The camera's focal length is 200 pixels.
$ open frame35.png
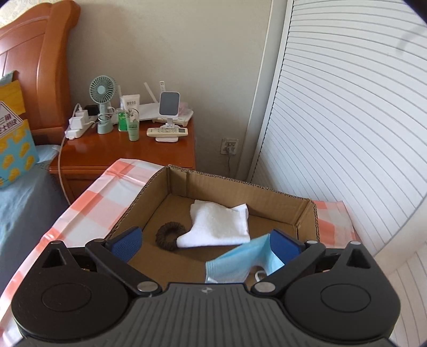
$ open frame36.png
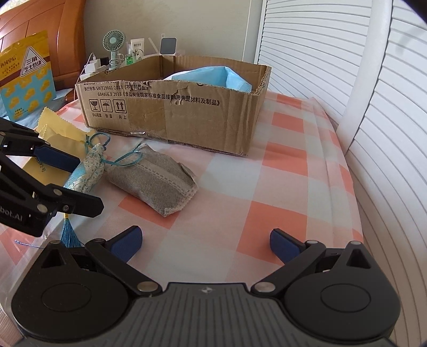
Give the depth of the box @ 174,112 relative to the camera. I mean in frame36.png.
Somewhere near 20.8 cm.
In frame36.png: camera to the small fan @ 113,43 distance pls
I'd estimate 62.3 cm.
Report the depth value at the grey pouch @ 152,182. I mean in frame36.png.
It's 17.0 cm away.
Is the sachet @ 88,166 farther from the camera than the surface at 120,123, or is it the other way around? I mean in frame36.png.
the surface at 120,123
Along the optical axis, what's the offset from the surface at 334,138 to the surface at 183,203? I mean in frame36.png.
Something like -12.3 cm.
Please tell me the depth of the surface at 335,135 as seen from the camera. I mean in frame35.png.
42.6 cm or so.
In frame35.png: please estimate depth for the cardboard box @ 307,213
I'd estimate 29.2 cm.
